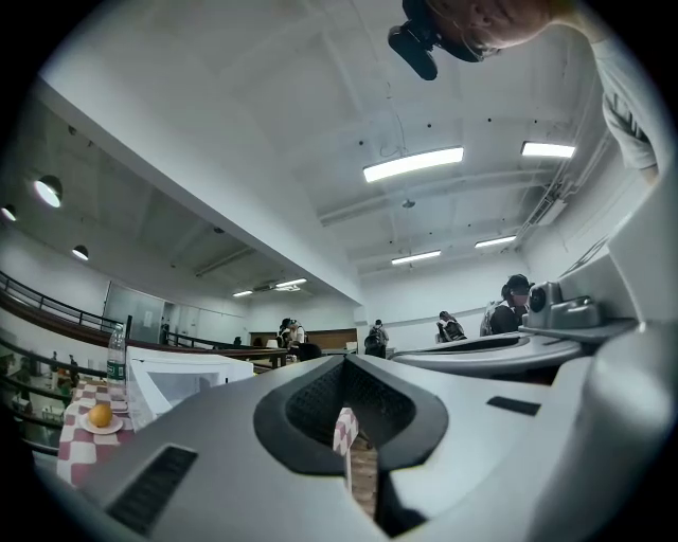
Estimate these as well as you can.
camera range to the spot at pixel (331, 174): 2.41 meters
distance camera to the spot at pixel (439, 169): 2.24 meters
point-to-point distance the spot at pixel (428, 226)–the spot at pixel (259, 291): 5.43 meters
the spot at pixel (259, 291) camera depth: 5.06 meters
